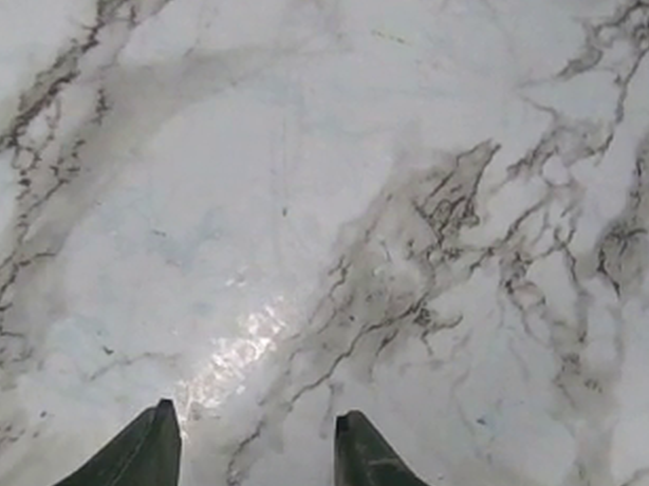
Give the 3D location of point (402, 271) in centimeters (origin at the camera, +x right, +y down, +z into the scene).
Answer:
(2.2, 0.8, 23.9)

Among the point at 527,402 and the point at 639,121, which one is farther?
the point at 639,121

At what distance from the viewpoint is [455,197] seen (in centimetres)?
25.5

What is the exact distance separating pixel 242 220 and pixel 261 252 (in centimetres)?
1.1

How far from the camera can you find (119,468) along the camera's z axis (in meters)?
0.110

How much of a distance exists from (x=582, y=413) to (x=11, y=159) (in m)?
0.173

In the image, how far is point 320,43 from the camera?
0.267 meters

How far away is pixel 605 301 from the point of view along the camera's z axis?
252mm

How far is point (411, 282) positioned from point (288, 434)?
0.191ft

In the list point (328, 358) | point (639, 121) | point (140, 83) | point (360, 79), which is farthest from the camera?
point (639, 121)

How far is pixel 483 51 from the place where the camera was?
284mm

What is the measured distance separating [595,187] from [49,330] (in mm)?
173

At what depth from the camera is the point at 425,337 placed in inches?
9.11

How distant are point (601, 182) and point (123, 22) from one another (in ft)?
0.515

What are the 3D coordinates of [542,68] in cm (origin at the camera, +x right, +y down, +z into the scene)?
(7.2, -5.8, 28.7)

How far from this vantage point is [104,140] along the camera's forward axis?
0.233m

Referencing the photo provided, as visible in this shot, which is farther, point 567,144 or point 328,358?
point 567,144

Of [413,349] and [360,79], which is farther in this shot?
[360,79]

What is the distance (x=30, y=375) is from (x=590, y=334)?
15.8 centimetres

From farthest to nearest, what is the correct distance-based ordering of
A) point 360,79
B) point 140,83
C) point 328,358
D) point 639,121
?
point 639,121, point 360,79, point 140,83, point 328,358

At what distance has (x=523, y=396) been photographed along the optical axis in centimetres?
23.1

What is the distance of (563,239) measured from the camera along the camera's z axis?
0.258 metres

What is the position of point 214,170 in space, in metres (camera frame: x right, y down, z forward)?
(-0.031, -0.020, 0.238)
